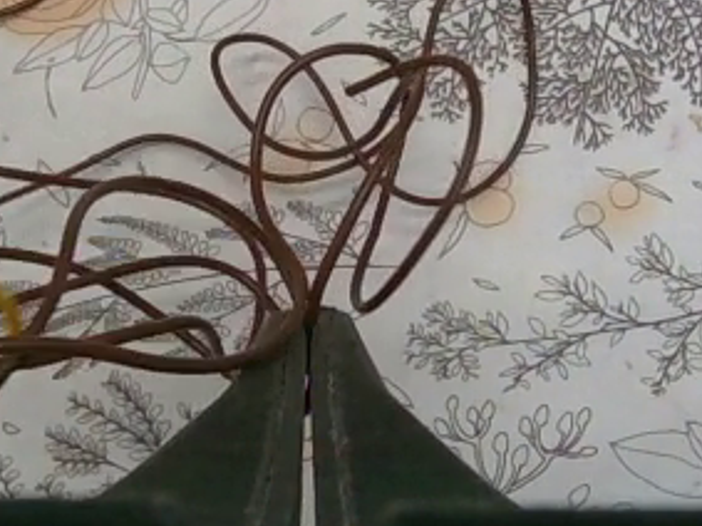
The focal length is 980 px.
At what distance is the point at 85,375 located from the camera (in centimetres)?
22.8

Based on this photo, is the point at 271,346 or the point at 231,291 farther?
the point at 231,291

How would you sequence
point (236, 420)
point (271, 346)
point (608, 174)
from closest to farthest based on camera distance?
point (236, 420) → point (271, 346) → point (608, 174)

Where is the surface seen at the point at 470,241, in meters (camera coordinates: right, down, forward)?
(0.027, -0.005, 0.223)

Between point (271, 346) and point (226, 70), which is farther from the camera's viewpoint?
point (226, 70)

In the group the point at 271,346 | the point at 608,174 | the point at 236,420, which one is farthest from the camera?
the point at 608,174

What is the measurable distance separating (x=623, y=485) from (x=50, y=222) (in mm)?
145

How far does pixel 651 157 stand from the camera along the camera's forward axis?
0.724 feet

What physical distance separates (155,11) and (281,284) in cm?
7.1

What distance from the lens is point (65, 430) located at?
9.02 inches

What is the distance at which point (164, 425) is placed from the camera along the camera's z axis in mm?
228

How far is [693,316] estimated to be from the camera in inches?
8.71

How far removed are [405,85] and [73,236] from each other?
82 mm

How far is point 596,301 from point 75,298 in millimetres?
120

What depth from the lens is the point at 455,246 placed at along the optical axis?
223mm

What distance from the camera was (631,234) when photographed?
221mm

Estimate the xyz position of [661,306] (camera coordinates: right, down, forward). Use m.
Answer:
(0.069, 0.010, 0.221)

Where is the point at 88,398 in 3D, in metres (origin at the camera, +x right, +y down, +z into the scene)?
(-0.062, 0.032, 0.229)

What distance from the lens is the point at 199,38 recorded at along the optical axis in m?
0.225

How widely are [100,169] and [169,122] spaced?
0.065ft

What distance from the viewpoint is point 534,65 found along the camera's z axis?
221 mm

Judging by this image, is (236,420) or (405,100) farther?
(405,100)
